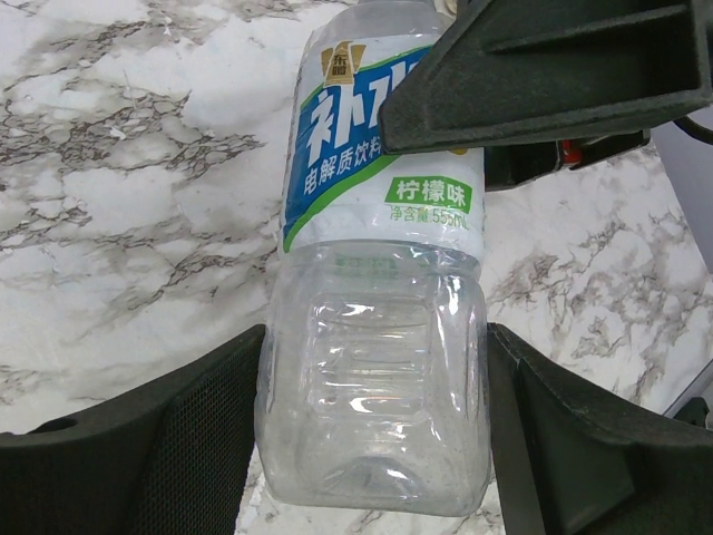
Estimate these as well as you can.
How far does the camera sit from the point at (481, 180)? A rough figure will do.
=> It's roughly 0.14 meters from the lens.
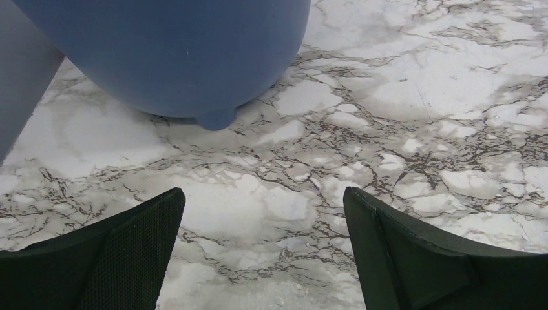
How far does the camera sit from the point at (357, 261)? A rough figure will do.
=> It's roughly 0.13 meters from the lens.
